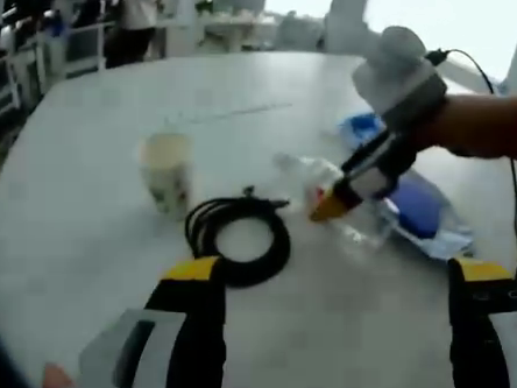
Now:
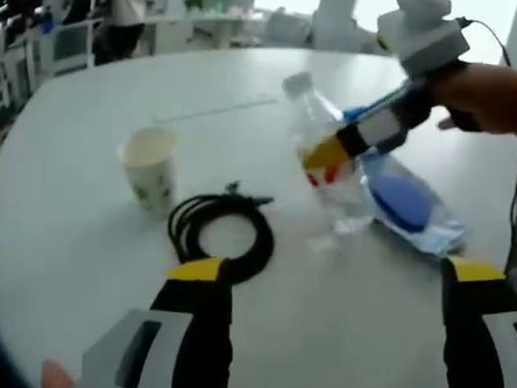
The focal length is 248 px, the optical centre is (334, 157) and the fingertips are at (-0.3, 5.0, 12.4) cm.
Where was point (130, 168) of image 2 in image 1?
[146, 171]
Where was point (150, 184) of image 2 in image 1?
[166, 188]
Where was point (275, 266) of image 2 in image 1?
[291, 267]
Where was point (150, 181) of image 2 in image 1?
[166, 184]
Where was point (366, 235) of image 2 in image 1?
[379, 240]
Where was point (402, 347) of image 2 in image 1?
[411, 348]
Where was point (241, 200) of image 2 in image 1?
[258, 203]
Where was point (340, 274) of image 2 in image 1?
[354, 277]
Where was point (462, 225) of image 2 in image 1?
[472, 231]
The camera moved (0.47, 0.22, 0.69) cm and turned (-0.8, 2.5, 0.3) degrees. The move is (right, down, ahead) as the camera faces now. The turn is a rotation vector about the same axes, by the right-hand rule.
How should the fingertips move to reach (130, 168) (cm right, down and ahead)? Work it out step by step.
Match in image 1: (146, 171)
Lens distortion: too large to triangulate
Depth ~ 17.1 cm
Right of the camera ~ -18.8 cm
Down from the camera ~ 1.0 cm
From the fingertips = (right, down, depth) - fingertips = (-18.8, 1.0, 17.1) - (-0.3, 5.0, 12.4) = (-18.5, -4.0, 4.7) cm
Is that point where the fingertips would close? no
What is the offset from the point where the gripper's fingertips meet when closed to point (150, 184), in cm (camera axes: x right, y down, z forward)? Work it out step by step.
Match in image 1: (166, 188)
Lens distortion: too large to triangulate
Depth ~ 19.0 cm
Right of the camera ~ -17.7 cm
Down from the camera ~ 2.6 cm
From the fingertips = (right, down, depth) - fingertips = (-17.7, 2.6, 19.0) - (-0.3, 5.0, 12.4) = (-17.4, -2.4, 6.6) cm
Is that point where the fingertips would close? no
